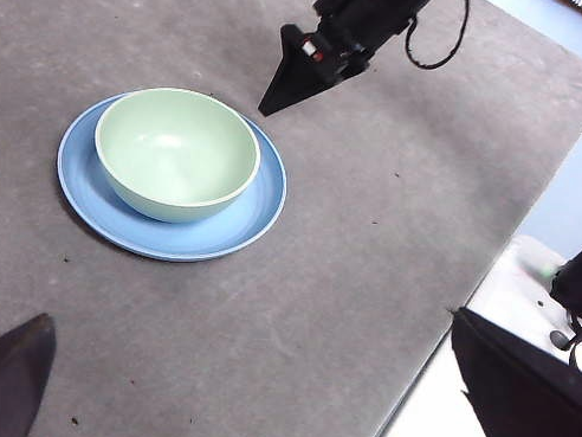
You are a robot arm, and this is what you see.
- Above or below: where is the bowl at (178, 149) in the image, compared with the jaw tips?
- Above
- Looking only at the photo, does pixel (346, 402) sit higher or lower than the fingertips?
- Lower
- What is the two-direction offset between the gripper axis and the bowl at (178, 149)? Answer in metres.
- 0.076 m to the left, 0.066 m down
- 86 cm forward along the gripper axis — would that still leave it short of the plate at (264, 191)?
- No
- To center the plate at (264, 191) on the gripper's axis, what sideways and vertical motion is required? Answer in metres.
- 0.007 m to the right, 0.099 m down
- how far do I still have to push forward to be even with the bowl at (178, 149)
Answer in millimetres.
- About 391 mm
